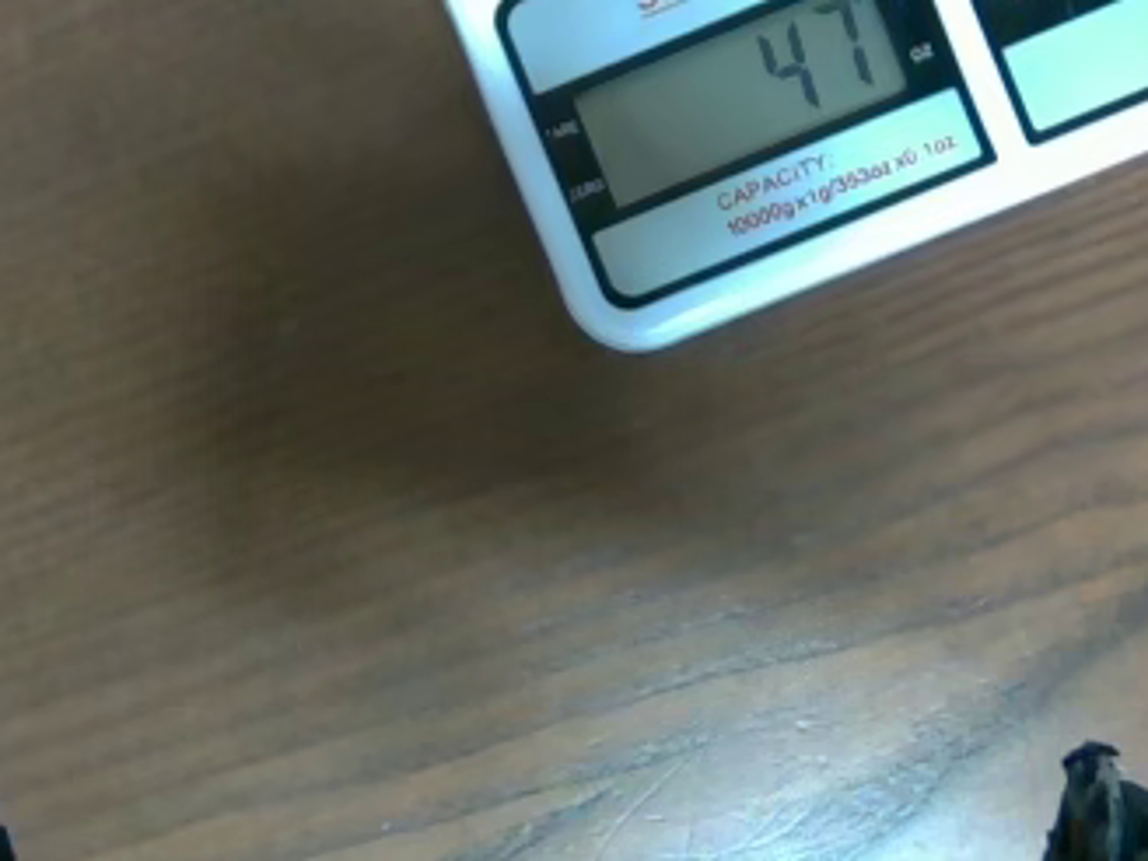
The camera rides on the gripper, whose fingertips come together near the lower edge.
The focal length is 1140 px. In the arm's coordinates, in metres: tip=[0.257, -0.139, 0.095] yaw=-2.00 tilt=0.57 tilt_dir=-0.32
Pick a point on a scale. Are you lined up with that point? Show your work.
Scale: pixel (838, 22)
Going straight down, the gripper lands at: (557, 700)
Error right in the picture ≈ 0.046 m
Error up in the picture ≈ 0.111 m
Picture right, in the arm's axes = (cos(yaw), sin(yaw)) = (cos(-2.00), sin(-2.00)) = (-0.416, -0.909)
Picture up, in the arm's axes = (-sin(yaw), cos(yaw)) = (0.909, -0.416)
Move = error right × picture right + error up × picture up = 0.046 × (-0.416, -0.909) + 0.111 × (0.909, -0.416) = (0.082, -0.088) m
Target = tip + move = (0.257, -0.139) + (0.082, -0.088) = (0.339, -0.227) m
Distance to move = √(0.082² + (-0.088)²) = 0.120 m
Lined up (within 0.02 m)? 0.120 ≥ 0.02, so no
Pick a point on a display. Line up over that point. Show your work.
Display: pixel (775, 78)
Going straight down, the gripper lands at: (557, 700)
Error right in the picture ≈ 0.036 m
Error up in the picture ≈ 0.102 m
Picture right, in the arm's axes = (cos(yaw), sin(yaw)) = (cos(-2.00), sin(-2.00)) = (-0.416, -0.909)
Picture up, in the arm's axes = (-sin(yaw), cos(yaw)) = (0.909, -0.416)
Move = error right × picture right + error up × picture up = 0.036 × (-0.416, -0.909) + 0.102 × (0.909, -0.416) = (0.078, -0.075) m
Target = tip + move = (0.257, -0.139) + (0.078, -0.075) = (0.335, -0.214) m
Distance to move = √(0.078² + (-0.075)²) = 0.108 m
Lined up to begin with (within 0.02 m)? 0.108 ≥ 0.02, so no
